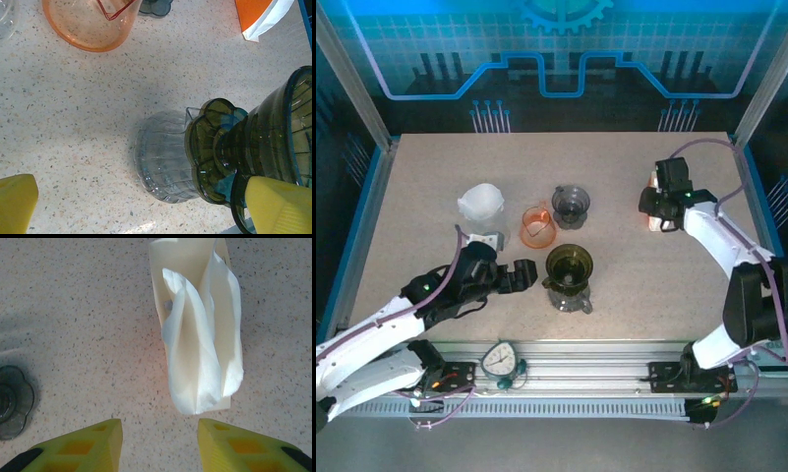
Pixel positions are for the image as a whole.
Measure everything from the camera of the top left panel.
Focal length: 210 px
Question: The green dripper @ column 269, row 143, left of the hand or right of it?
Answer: right

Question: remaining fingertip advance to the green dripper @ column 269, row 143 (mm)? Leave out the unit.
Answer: 27

